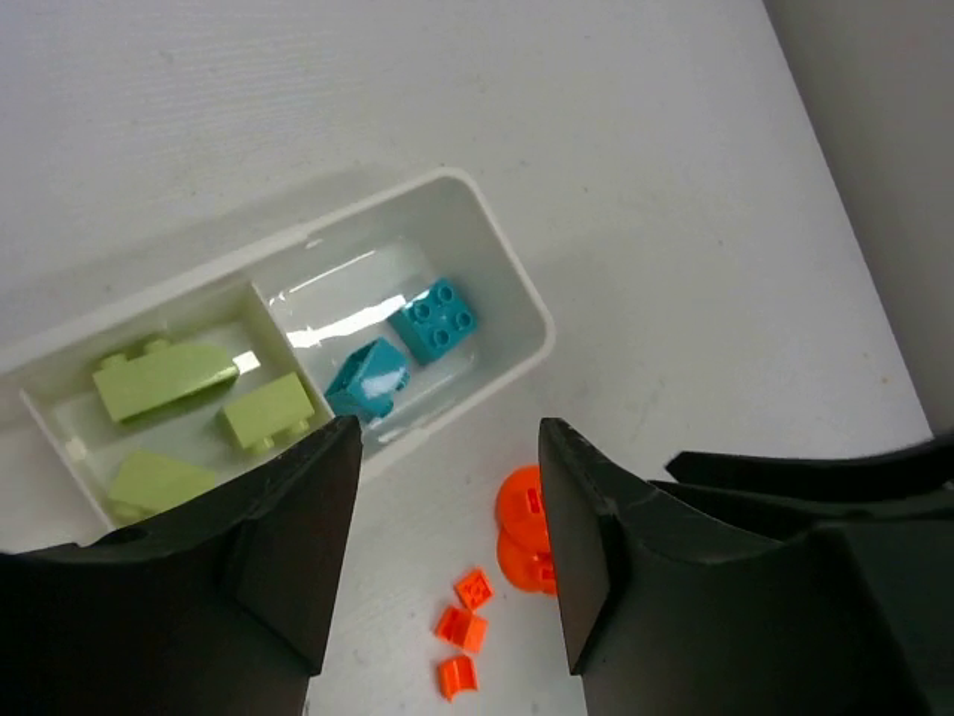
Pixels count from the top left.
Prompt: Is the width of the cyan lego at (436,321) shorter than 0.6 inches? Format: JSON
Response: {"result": false}

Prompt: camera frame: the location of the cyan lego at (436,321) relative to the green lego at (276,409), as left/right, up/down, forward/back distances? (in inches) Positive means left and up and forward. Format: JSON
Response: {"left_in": -2.4, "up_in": 1.6, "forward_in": 2.2}

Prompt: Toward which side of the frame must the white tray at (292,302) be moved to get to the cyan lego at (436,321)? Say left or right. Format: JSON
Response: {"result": "right"}

